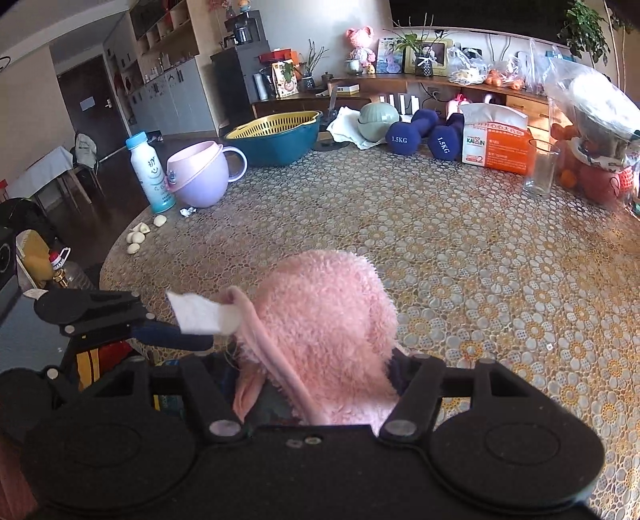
1. Give me the difference in range between the point at (171, 145) and the point at (301, 86), the first being farther. Roughly is fine.
104 cm
2. Figure out whether the point at (115, 61) or the point at (526, 236) is nearer the camera.
the point at (526, 236)
3. How far does the camera sit from the point at (449, 237)? Roughly is fine.
30 cm
4. Looking at this photo, what's the depth of the point at (221, 197)? Roughly is fine.
46 cm
5. I want to know how far the point at (221, 197) is from the point at (449, 237). Roughly is fine.
35 cm
6. What's the as-the-crow-flies distance from the point at (401, 249) to the point at (171, 145)? Roughly is fine.
368 cm
